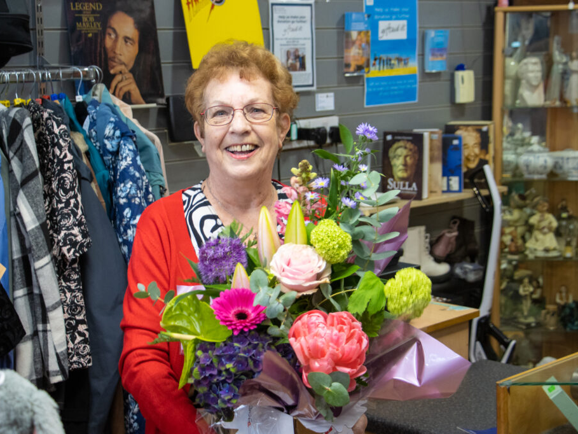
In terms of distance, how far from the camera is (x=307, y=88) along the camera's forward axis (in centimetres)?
297

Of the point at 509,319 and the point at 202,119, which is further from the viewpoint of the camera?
the point at 509,319

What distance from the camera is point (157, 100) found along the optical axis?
8.08ft

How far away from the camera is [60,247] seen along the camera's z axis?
1.68m

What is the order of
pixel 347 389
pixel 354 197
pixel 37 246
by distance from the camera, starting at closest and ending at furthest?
pixel 347 389 < pixel 354 197 < pixel 37 246

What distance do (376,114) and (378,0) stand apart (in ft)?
1.95

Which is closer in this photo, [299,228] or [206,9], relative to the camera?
[299,228]

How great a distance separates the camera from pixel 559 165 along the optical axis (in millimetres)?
3548

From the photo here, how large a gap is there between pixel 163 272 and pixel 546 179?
294 centimetres

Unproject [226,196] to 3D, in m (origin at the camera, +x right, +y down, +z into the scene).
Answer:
(-0.14, -0.05, 1.36)

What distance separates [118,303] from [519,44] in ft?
9.32

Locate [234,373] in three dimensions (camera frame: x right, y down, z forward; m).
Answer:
(-0.07, 0.21, 0.81)

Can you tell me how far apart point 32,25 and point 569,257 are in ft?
10.2

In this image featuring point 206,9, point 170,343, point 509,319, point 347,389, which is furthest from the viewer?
point 509,319

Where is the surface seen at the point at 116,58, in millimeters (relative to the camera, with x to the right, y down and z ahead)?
(-665, -609, 2331)

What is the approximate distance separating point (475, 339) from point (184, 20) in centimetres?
209

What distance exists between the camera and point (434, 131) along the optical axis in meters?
3.27

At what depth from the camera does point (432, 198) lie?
327cm

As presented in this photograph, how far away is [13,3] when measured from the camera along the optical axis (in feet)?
5.56

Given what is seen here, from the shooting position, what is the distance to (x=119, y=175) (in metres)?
1.84

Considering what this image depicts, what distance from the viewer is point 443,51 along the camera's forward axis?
353 cm

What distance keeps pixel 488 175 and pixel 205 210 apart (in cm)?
221

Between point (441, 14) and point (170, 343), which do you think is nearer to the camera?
point (170, 343)
